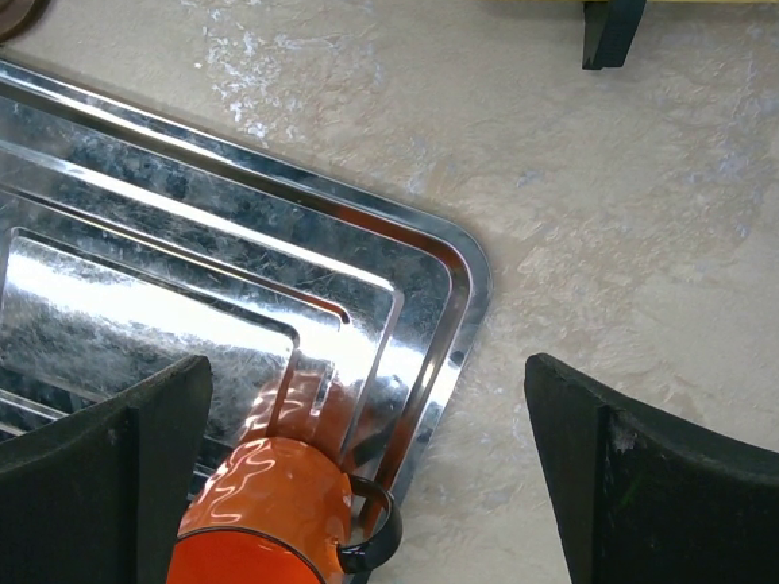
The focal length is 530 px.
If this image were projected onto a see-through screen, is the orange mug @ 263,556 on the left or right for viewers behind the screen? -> Right
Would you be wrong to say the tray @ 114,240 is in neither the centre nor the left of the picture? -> Yes
